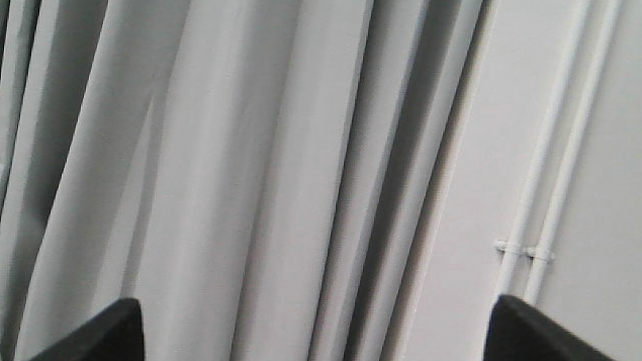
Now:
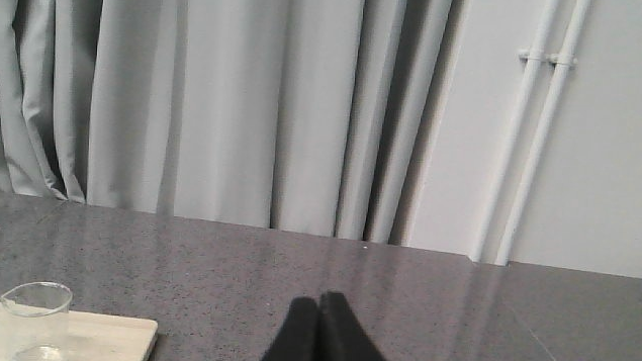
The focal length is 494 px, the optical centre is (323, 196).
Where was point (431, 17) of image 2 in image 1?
[407, 203]
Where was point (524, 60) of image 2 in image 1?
[501, 252]
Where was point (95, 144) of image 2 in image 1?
[29, 317]
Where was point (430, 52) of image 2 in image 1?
[406, 236]
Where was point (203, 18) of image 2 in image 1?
[172, 188]
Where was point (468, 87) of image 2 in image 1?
[445, 274]
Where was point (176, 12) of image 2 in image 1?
[144, 180]
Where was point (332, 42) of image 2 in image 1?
[305, 221]
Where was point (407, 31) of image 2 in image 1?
[383, 214]
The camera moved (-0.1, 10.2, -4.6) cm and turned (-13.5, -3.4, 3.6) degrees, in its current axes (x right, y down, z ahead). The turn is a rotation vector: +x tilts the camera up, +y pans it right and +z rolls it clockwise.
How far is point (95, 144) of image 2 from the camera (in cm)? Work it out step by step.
In image 1: (29, 317)
Lens distortion: small
With the camera's turn undone = (29, 317) rotated by (13.5, 3.4, -3.6) degrees = (80, 212)
Parallax in y = 212 - 144 = 68 px
Pixels from centre = 212 - 196 = 16 px
Depth = (focal length * move down - pixels from centre * move ahead) / parallax = (494 * 10.2 - 16 * (-4.6)) / 68 = (5038.8 - (-73.6)) / 68 = 5112.4 / 68 = 75.2 cm
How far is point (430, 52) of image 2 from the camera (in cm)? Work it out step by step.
In image 1: (406, 236)
Lens distortion: small
With the camera's turn undone = (406, 236) rotated by (13.5, 3.4, -3.6) degrees = (436, 112)
Parallax in y = 112 - 52 = 60 px
Pixels from centre = 112 - 196 = -84 px
Depth = (focal length * move down - pixels from centre * move ahead) / parallax = (494 * 10.2 - (-84) * (-4.6)) / 60 = (5038.8 - 386.4) / 60 = 4652.4 / 60 = 77.5 cm
